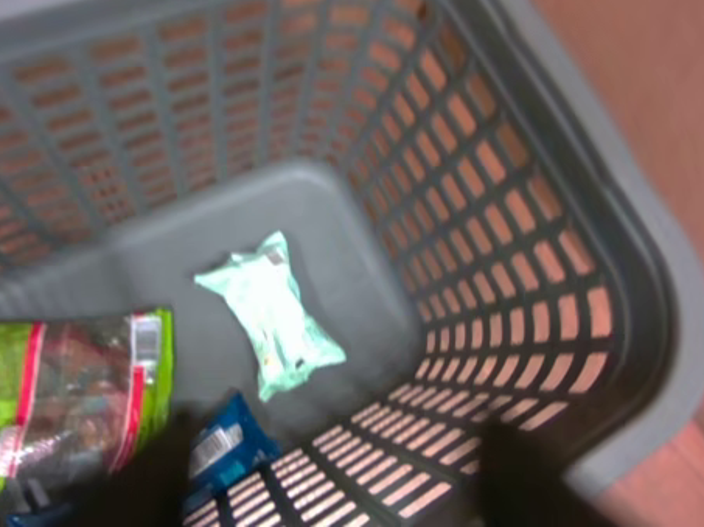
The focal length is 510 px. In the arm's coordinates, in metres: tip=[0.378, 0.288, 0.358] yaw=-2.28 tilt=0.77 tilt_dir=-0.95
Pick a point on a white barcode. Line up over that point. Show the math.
White barcode: at (221, 440)
Spot straight below the gripper: (233, 401)
Offset right in the image ≈ -0.009 m
Offset up in the image ≈ -0.028 m
Image right, in the arm's axes = (cos(yaw), sin(yaw)) = (cos(-2.28), sin(-2.28)) = (-0.651, -0.759)
Image up, in the arm's axes = (-sin(yaw), cos(yaw)) = (0.759, -0.651)
Move = offset right × image right + offset up × image up = -0.009 × (-0.651, -0.759) + (-0.028) × (0.759, -0.651) = (-0.015, 0.025) m
Goal = tip + move = (0.378, 0.288) + (-0.015, 0.025) = (0.363, 0.313) m
Distance to move = √((-0.015)² + 0.025²) = 0.029 m
Lined up before the move (within 0.02 m)? 0.029 ≥ 0.02, so no
